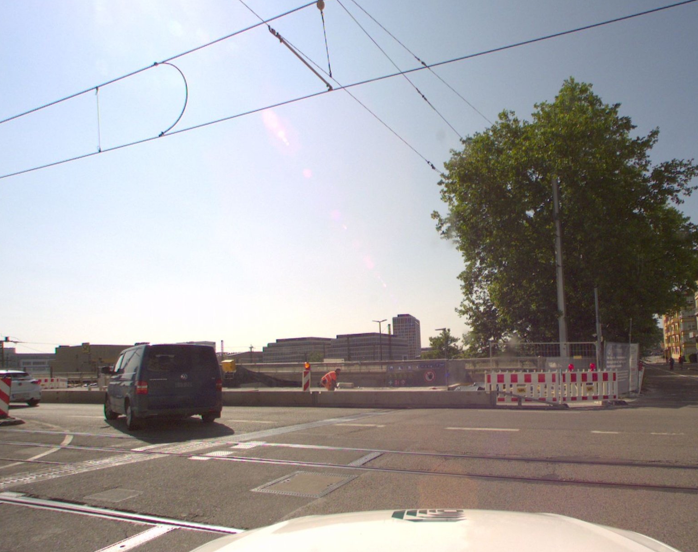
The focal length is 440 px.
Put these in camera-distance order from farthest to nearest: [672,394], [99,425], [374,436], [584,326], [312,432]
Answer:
[584,326] → [672,394] → [99,425] → [312,432] → [374,436]

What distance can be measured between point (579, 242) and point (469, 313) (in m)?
8.41

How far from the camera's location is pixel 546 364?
20.2 metres

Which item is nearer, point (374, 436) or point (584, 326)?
point (374, 436)

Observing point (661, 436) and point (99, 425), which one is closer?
point (661, 436)

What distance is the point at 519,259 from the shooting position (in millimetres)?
20989

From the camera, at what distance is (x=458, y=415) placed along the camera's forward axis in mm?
10423

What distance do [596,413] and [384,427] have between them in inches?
213

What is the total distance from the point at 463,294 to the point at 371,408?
59.3 feet

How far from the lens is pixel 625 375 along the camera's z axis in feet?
44.1

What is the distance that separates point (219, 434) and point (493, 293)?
17.8 m

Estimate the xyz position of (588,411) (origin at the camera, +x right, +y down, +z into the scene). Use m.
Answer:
(6.20, 3.40, 10.09)

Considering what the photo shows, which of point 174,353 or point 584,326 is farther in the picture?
point 584,326

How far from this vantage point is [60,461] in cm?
729

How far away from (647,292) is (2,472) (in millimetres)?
22421

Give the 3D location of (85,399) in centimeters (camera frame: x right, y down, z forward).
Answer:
(-1069, 522, 1975)

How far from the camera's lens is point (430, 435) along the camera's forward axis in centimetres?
767

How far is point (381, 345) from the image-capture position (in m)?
49.9

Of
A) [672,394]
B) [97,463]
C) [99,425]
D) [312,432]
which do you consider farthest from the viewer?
[672,394]

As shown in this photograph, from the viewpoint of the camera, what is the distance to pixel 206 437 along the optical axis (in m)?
8.78

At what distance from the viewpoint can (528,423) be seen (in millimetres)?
8497

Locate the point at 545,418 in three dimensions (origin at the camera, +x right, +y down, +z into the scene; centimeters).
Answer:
(459, 323, 927)

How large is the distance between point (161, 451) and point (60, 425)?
6173 millimetres
